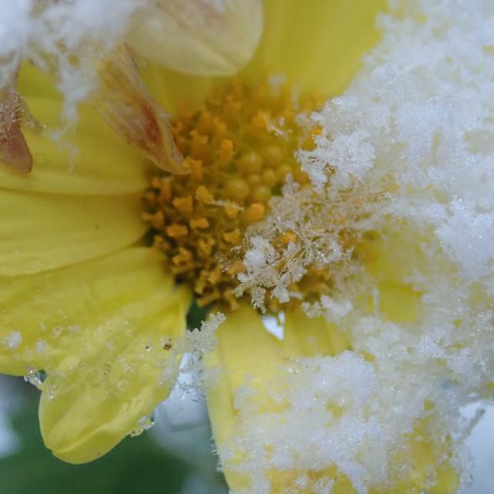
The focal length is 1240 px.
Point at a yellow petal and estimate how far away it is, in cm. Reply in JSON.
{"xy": [240, 370], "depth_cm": 7.7}
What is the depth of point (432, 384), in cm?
7.2
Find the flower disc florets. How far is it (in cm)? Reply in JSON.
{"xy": [228, 183], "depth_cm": 7.9}
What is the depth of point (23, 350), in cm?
6.9
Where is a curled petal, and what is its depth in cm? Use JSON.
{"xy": [135, 111], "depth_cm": 6.6}
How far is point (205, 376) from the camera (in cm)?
7.4
